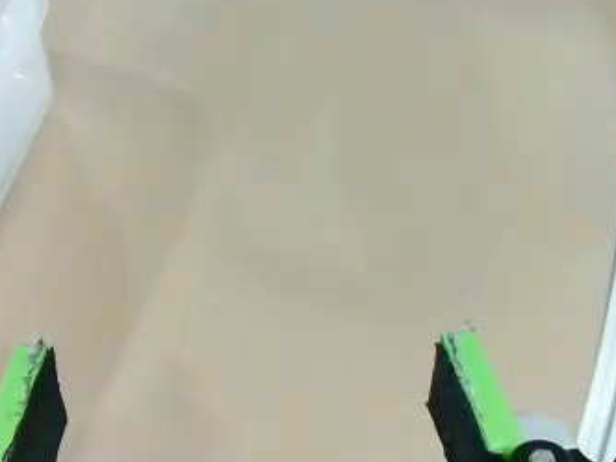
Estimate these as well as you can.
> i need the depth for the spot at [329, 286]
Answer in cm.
approximately 38.7 centimeters
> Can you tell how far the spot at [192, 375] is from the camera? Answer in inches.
approximately 14.3 inches
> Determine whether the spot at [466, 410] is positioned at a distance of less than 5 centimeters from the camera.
no
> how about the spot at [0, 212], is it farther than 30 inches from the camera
no
